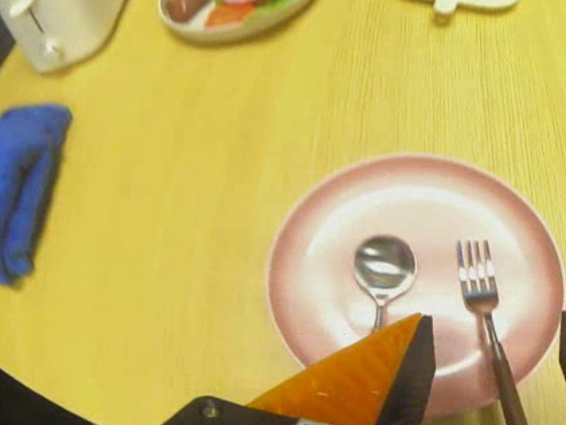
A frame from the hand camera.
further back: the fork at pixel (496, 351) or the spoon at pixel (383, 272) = the spoon
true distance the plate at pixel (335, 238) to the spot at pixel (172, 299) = 5.4 inches
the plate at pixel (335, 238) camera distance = 12.1 inches
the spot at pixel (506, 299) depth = 10.3 inches
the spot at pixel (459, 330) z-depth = 10.4 inches
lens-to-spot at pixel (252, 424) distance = 3.5 inches
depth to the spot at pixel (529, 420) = 9.2 inches
